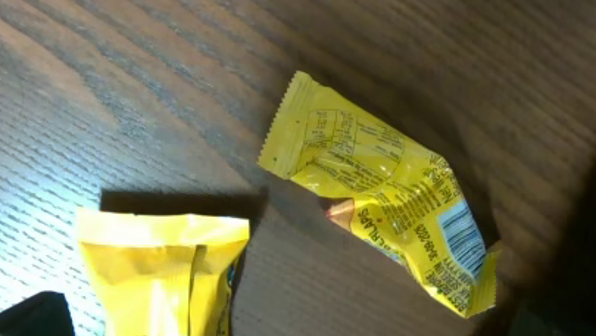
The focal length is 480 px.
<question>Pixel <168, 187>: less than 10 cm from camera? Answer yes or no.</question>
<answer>No</answer>
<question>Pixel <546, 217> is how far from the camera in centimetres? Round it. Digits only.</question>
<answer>21</answer>
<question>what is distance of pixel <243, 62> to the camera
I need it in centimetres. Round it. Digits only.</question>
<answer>19</answer>
